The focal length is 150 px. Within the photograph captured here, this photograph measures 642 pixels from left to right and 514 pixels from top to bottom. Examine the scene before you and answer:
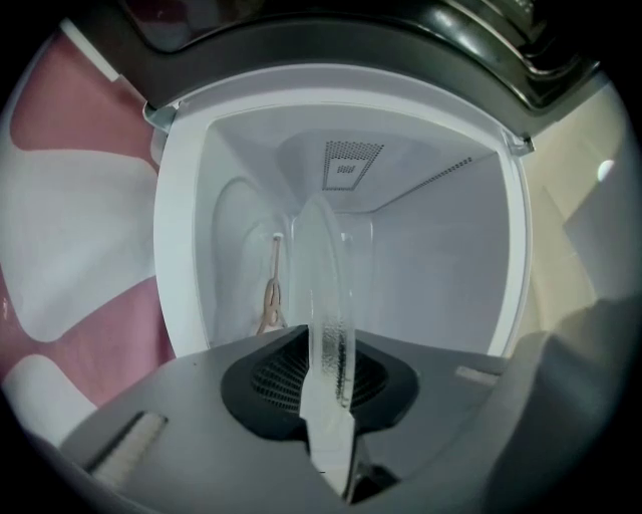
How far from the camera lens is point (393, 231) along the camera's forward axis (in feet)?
0.917

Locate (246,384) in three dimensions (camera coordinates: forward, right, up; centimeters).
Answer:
(4.4, -2.7, -5.0)

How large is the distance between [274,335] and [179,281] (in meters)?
0.064

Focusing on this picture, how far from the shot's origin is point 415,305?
0.673 feet

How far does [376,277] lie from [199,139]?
13.56 inches

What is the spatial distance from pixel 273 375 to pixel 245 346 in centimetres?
2.2

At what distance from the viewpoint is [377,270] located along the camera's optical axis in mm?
316

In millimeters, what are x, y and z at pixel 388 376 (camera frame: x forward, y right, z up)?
(47, 28, -49)

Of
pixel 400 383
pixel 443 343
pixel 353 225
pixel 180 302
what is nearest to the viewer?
pixel 400 383

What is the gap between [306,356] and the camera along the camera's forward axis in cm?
9.6

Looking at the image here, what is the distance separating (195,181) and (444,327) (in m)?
0.267

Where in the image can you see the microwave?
(440,270)

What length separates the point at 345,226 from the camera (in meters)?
0.312

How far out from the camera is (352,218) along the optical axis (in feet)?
1.018

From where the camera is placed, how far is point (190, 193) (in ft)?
0.216

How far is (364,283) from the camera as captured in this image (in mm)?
319

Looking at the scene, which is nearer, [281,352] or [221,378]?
[221,378]

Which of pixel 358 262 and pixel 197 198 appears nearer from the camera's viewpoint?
pixel 197 198
